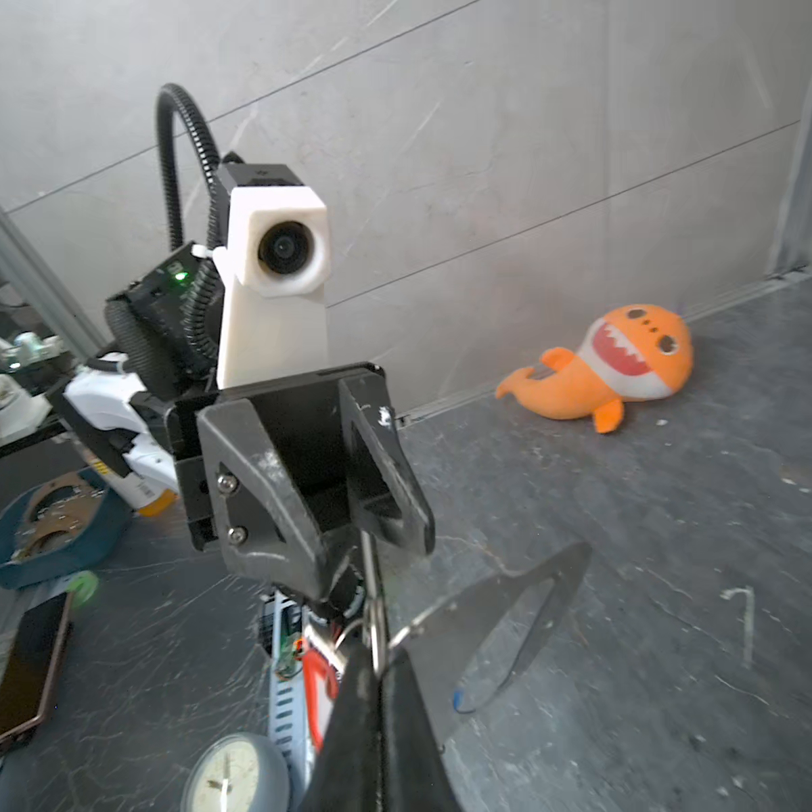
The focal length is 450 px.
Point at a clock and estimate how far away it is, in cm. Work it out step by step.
Pixel: (241, 773)
Edges: (193, 772), (287, 772)
Size in the image = 287 - 193 = 94 px
True size ≈ 8.4 cm
Depth = focal length · true size / size in the image = 450 · 8.4 / 94 = 40.2 cm
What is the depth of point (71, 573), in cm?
69.0
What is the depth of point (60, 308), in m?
0.591
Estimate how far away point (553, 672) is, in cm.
40.9
